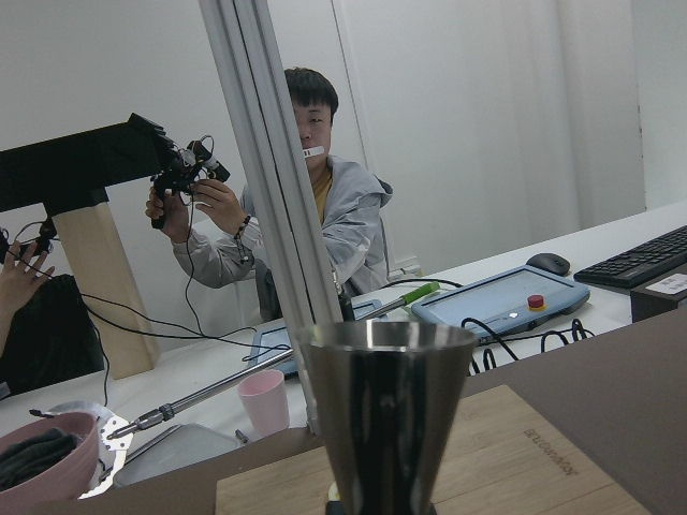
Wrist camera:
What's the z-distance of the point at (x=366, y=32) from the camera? 235.1 cm
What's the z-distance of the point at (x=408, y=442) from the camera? 11.7 cm
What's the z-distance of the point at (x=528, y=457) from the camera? 44.7 cm
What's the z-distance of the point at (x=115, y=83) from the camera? 217.9 cm
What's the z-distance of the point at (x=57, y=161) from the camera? 101.9 cm
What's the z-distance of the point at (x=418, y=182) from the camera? 256.0 cm
